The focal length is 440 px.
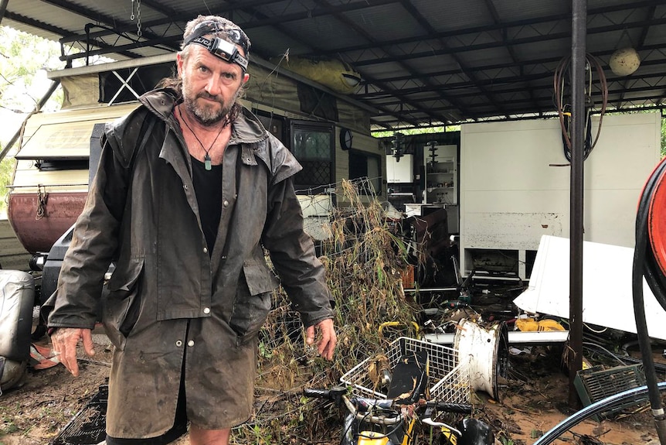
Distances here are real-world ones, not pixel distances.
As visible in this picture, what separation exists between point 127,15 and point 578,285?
690cm

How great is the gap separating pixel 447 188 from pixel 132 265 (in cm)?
1182

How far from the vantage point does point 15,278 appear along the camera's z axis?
3801 mm

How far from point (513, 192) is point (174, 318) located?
5.60 m

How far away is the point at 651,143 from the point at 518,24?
2.90 m

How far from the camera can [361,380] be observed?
287 centimetres

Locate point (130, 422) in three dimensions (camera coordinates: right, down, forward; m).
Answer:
(-0.69, 0.68, 1.53)

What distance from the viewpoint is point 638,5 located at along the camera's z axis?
647 centimetres

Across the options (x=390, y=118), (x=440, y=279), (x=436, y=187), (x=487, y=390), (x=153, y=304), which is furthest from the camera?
(x=390, y=118)

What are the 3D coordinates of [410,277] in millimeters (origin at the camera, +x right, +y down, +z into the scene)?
(795, 561, 4547)

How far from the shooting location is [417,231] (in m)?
5.37

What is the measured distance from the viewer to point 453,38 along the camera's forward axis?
26.6 feet

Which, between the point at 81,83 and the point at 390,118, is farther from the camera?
the point at 390,118

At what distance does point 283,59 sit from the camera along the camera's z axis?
289 inches

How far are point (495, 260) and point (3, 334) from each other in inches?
231

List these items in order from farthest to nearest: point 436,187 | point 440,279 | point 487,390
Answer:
1. point 436,187
2. point 440,279
3. point 487,390

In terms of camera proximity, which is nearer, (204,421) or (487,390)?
(204,421)

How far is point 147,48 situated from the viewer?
25.9 feet

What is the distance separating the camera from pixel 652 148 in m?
5.49

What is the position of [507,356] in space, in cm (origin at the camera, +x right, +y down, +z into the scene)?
(140, 107, 357)

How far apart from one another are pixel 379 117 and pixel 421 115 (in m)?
1.41

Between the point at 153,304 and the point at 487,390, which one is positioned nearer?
the point at 153,304

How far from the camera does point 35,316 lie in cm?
559
